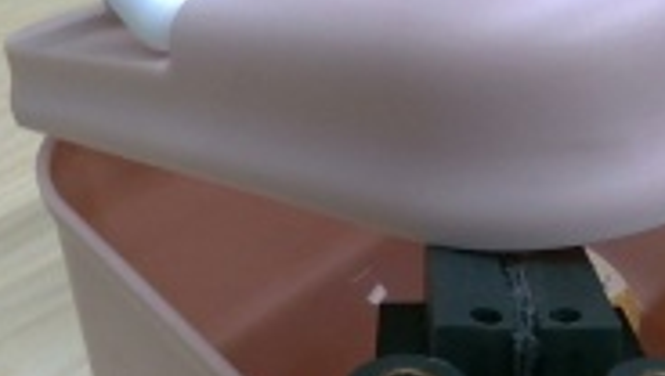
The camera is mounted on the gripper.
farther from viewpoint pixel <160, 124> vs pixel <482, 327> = pixel <160, 124>
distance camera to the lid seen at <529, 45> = 8.4 cm
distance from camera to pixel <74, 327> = 30.4 cm
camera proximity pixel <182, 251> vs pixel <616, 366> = pixel <616, 366>
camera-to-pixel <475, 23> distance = 8.6 cm
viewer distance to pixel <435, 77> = 8.8 cm
